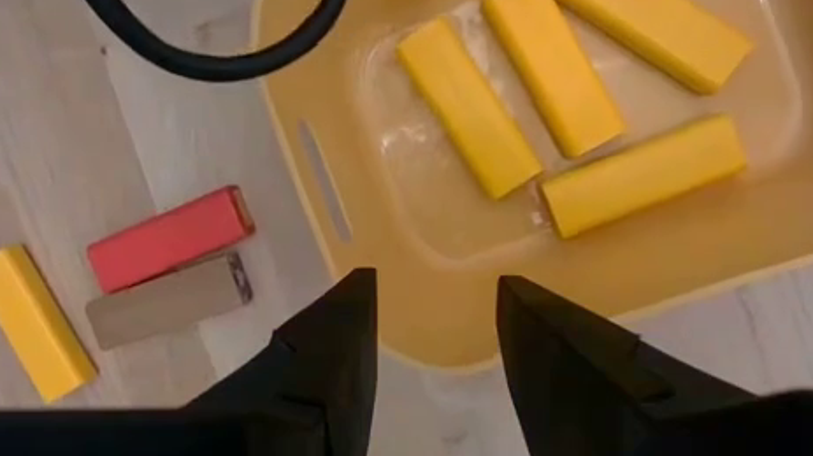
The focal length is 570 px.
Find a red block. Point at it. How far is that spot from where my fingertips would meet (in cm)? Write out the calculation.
Where the fingertips would meet: at (439, 292), depth ≈ 10.9 cm
Red block: at (208, 225), depth ≈ 25.3 cm
Ahead = object depth − fingertip depth = 25.3 − 10.9 = 14.4 cm
Right of the fingertips ≈ -8.8 cm
Down from the fingertips ≈ -0.5 cm
Straight-line distance = √(ahead² + right² + down²) = √(14.4² + (-8.8)² + (-0.5)²) = 16.9 cm
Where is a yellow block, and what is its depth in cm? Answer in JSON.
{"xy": [13, 288], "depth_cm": 26.8}
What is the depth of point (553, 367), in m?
0.080
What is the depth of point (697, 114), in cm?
23.1
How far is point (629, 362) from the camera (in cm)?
6.9
